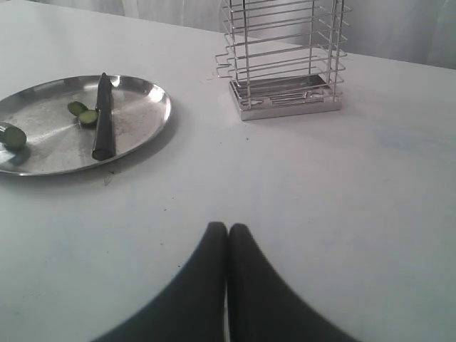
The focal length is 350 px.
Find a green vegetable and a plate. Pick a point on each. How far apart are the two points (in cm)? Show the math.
Green vegetable: at (13, 137), depth ≈ 41.7 cm
Plate: at (59, 146), depth ≈ 43.5 cm
Difference across the image ≈ 4.6 cm
Depth difference = 43.5 - 41.7 = 1.8 cm
Distance = √(difference across the image² + depth difference²) = √(4.6² + 1.8²) = 4.9 cm
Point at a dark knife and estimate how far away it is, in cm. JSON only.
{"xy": [103, 151], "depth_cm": 40.3}
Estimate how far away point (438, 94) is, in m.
0.512
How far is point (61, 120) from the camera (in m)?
0.484
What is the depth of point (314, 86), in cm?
54.3
